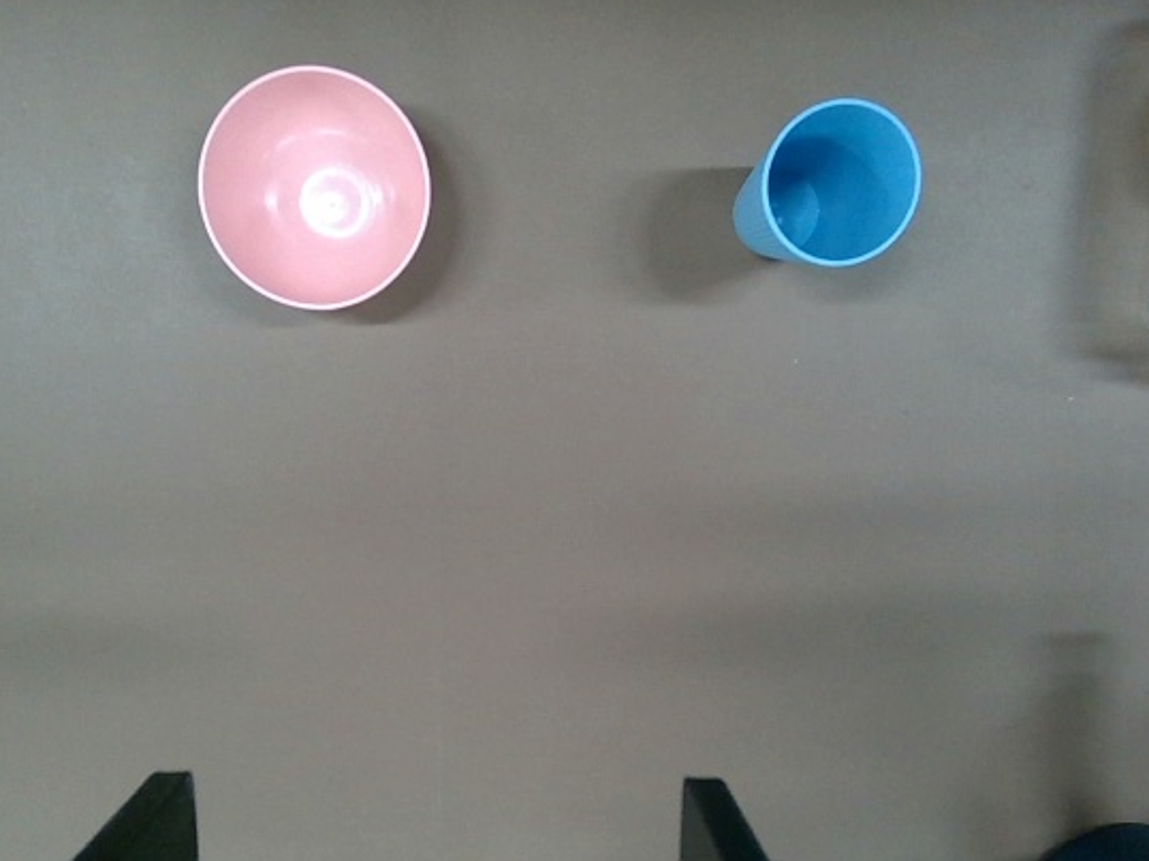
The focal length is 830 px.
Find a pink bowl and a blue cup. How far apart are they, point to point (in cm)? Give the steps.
Pink bowl: at (312, 176), depth: about 51.5 cm
Blue cup: at (829, 197), depth: about 50.8 cm
Gap in the image plane: about 32.1 cm
Depth gap = 51.5 - 50.8 = 0.7 cm
Distance = sqrt(gap in the image plane^2 + depth gap^2) = sqrt(32.1^2 + 0.7^2) = 32.1 cm
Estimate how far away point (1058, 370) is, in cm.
54.5
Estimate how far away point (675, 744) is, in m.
0.597
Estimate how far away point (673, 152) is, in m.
0.522
